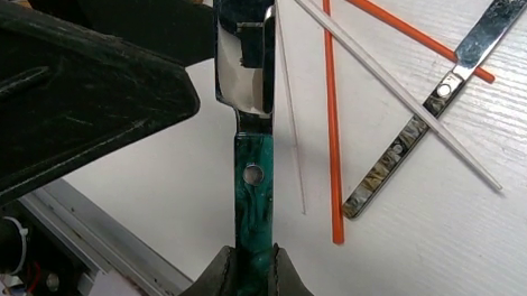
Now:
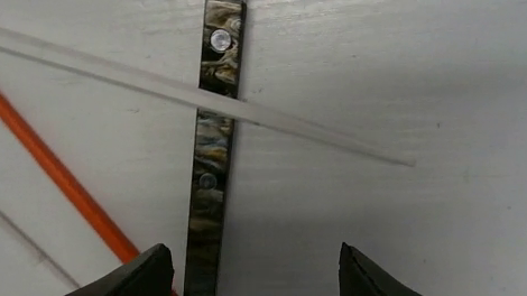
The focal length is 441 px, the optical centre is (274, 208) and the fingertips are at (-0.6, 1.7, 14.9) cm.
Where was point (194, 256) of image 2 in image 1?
[366, 181]
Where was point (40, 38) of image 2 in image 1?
[368, 53]
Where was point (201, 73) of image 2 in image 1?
[426, 100]
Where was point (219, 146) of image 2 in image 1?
[413, 135]
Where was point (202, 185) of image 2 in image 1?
[393, 149]
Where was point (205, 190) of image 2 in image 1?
[393, 152]
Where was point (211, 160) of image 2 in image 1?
[405, 140]
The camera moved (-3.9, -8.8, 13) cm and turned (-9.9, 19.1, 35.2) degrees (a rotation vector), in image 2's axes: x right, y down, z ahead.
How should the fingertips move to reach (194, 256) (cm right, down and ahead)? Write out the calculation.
Same point in image 1: (366, 181)
Lens distortion: small
With the camera's turn undone = (366, 181) rotated by (9.9, -19.1, -35.2) degrees = (170, 102)
Parallax in y = 102 − 256 = -154 px
Pixels from centre = 102 − 208 = -106 px
Depth = (focal length × move down − pixels from centre × move ahead) ÷ parallax = (441 × (-8.8) − (-106) × 13) ÷ (-154) = (-3880.8 − (-1378)) ÷ (-154) = -2502.8 ÷ (-154) = 16.3 cm
Right of the camera = (x − centre x) × depth ÷ focal length = (194 − 274) × 16.3 ÷ 441 = -3.0 cm
Down from the camera = (y − centre y) × depth ÷ focal length = (256 − 208) × 16.3 ÷ 441 = 1.8 cm
Offset = (right, down, depth) − fingertips = (-3.0, 1.8, 16.3) − (-0.6, 1.7, 14.9) = (-2.4, 0.1, 1.4) cm
Would closing now pinch that exact spot? maybe
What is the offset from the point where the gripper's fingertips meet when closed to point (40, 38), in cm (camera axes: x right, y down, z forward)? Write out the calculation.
Same point in image 1: (368, 53)
Lens distortion: small
With the camera's turn undone = (368, 53) rotated by (9.9, -19.1, -35.2) degrees = (87, -23)
Parallax in y = -23 − 38 = -61 px
Pixels from centre = -23 − 208 = -231 px
Depth = (focal length × move down − pixels from centre × move ahead) ÷ parallax = (441 × (-8.8) − (-231) × 13) ÷ (-61) = (-3880.8 − (-3003)) ÷ (-61) = -877.8 ÷ (-61) = 14.4 cm
Right of the camera = (x − centre x) × depth ÷ focal length = (40 − 274) × 14.4 ÷ 441 = -7.6 cm
Down from the camera = (y − centre y) × depth ÷ focal length = (38 − 208) × 14.4 ÷ 441 = -5.6 cm
Offset = (right, down, depth) − fingertips = (-7.6, -5.6, 14.4) − (-0.6, 1.7, 14.9) = (-7.0, -7.3, -0.5) cm
Would closing now pinch that exact spot? no
